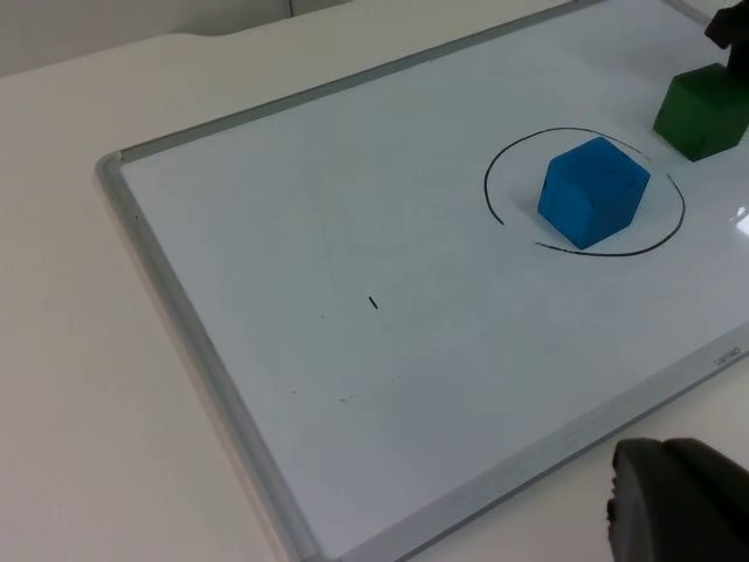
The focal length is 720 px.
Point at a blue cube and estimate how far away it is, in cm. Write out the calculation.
Position in the image: (593, 187)
Endpoints: (557, 229), (624, 153)
Size in pixels = √((624 − 557)² + (229 − 153)²) = 101 px
True size ≈ 6.8 cm
Depth = focal length × true size / size in pixels = 720 × 6.8 / 101 = 48.5 cm
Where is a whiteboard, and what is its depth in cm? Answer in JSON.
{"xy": [410, 360], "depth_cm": 45.2}
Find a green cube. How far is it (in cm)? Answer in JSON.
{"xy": [703, 116], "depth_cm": 55.2}
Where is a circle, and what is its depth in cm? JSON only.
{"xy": [670, 234], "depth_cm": 52.3}
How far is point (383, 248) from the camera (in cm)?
51.3
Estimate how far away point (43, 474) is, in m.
0.403
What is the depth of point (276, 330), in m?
0.467
